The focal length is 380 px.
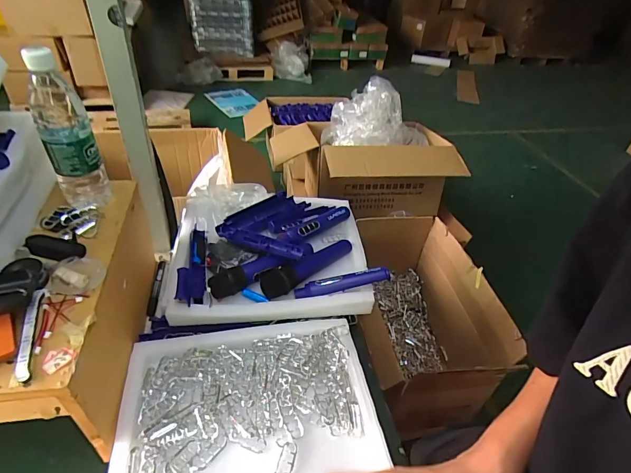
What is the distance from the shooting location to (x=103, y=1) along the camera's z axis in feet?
1.882

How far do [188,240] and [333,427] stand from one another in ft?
1.373

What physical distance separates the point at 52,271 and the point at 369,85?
1.399 m

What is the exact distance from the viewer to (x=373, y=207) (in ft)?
5.295

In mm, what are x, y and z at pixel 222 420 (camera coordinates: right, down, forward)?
(-132, 262, 552)

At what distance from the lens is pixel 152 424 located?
538 millimetres

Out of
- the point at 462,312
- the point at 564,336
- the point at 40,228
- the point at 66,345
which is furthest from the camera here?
the point at 462,312

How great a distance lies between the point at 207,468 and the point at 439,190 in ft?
4.534

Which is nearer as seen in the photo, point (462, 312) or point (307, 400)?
point (307, 400)

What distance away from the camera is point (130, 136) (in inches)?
27.56

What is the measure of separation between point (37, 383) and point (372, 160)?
47.35 inches

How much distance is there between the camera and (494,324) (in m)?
0.943

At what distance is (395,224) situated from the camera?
1.201m

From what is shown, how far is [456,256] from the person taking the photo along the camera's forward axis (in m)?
1.142

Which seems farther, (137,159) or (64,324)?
(137,159)

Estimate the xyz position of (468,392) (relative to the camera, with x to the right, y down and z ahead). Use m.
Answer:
(0.373, 0.379, 0.930)

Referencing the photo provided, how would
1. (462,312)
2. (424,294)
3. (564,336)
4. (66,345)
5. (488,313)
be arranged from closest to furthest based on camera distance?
(564,336)
(66,345)
(488,313)
(462,312)
(424,294)

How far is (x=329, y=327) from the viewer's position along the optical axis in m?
0.673

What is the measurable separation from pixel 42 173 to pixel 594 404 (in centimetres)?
70.9

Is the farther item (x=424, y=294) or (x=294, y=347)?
(x=424, y=294)

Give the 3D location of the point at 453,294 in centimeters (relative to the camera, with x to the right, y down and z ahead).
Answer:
(42.8, 18.0, 118.6)

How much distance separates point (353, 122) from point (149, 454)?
4.725 ft

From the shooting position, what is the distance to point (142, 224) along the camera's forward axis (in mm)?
738
